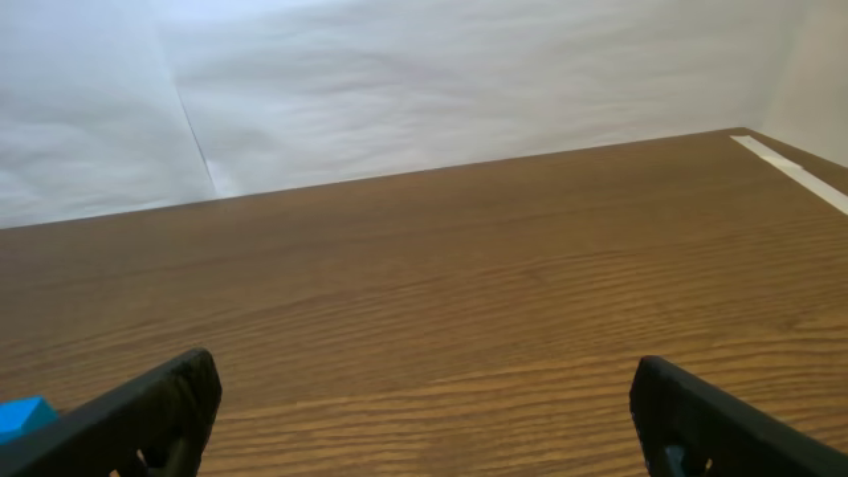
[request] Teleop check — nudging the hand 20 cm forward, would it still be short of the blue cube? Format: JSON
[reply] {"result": false}
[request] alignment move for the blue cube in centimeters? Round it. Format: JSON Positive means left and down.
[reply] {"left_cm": 27, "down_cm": 17}
